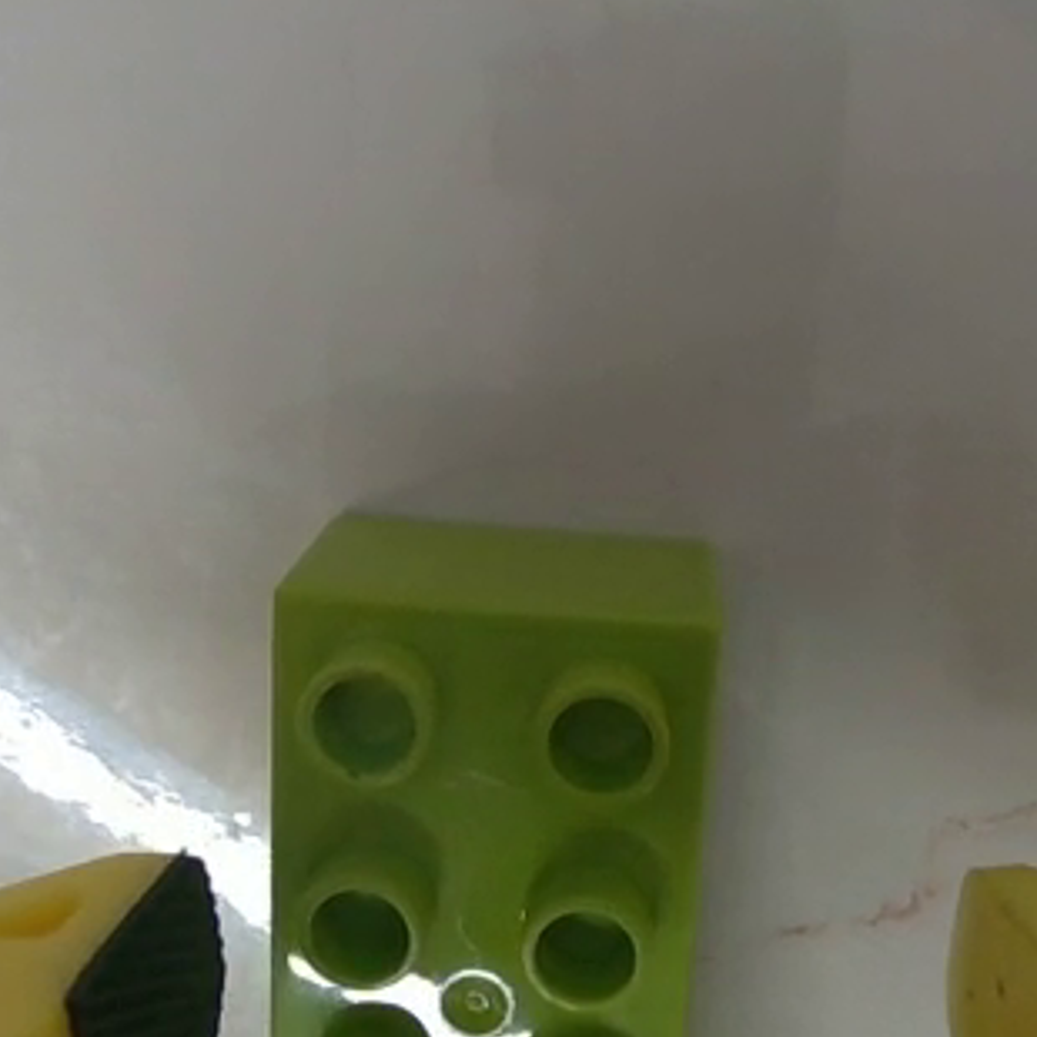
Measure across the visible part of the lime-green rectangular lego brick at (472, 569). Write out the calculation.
True span ~ 3.1 cm
Endpoints: (301, 556), (715, 588)
Span in the image = sqrt((715 - 301)**2 + (588 - 556)**2) = 415 px
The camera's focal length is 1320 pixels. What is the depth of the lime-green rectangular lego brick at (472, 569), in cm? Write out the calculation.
Depth = focal length * true span / span in the image = 1320 * 3.1 / 415 = 9.9 cm
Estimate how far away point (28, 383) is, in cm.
11.1
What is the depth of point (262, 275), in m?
0.108
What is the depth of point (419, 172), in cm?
10.5
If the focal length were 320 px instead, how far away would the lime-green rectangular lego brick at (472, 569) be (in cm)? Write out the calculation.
Depth = focal length * true span / span in the image = 320 * 3.1 / 415 = 2.4 cm
